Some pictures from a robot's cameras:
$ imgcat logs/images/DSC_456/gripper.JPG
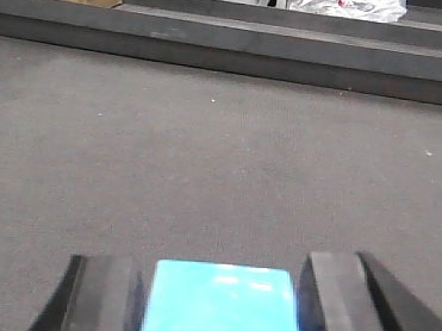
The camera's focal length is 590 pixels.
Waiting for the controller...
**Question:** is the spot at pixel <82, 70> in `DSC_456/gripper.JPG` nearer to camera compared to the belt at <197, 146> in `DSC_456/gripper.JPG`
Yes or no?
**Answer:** No

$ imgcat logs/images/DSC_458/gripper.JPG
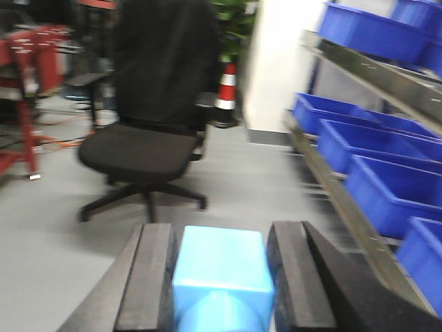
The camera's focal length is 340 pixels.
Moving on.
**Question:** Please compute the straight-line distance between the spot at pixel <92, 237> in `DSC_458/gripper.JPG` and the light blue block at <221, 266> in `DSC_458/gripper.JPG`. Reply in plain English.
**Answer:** As the crow flies, the spot at pixel <92, 237> in `DSC_458/gripper.JPG` to the light blue block at <221, 266> in `DSC_458/gripper.JPG` is 159.8 cm.

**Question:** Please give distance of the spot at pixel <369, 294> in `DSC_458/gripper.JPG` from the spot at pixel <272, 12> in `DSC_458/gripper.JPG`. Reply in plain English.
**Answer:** The distance separating the spot at pixel <369, 294> in `DSC_458/gripper.JPG` and the spot at pixel <272, 12> in `DSC_458/gripper.JPG` is roughly 230.8 cm.

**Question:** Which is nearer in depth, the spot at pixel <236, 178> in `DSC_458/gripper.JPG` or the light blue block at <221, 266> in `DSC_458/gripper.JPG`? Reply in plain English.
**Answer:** Of the spot at pixel <236, 178> in `DSC_458/gripper.JPG` and the light blue block at <221, 266> in `DSC_458/gripper.JPG`, the lower depth value goes to the light blue block at <221, 266> in `DSC_458/gripper.JPG`.

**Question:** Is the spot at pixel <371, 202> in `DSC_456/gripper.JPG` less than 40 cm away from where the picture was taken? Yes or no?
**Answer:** No

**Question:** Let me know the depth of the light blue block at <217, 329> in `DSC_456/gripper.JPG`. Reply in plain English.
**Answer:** The distance from the camera to the light blue block at <217, 329> in `DSC_456/gripper.JPG` is 9.9 cm.

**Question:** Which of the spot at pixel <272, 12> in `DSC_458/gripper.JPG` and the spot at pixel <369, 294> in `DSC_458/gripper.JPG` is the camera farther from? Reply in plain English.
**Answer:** As for the spot at pixel <272, 12> in `DSC_458/gripper.JPG` and the spot at pixel <369, 294> in `DSC_458/gripper.JPG`, the farther away is the spot at pixel <272, 12> in `DSC_458/gripper.JPG`.

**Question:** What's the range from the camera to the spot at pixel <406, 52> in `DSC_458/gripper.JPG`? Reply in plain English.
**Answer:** The spot at pixel <406, 52> in `DSC_458/gripper.JPG` has a depth from the camera of 163.2 cm.

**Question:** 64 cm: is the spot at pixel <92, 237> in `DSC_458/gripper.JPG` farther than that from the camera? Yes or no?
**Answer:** Yes

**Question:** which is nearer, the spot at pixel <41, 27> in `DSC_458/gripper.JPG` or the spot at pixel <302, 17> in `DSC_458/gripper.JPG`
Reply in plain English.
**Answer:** Checking the spot at pixel <41, 27> in `DSC_458/gripper.JPG` against the spot at pixel <302, 17> in `DSC_458/gripper.JPG`, the one with less depth is the spot at pixel <41, 27> in `DSC_458/gripper.JPG`.

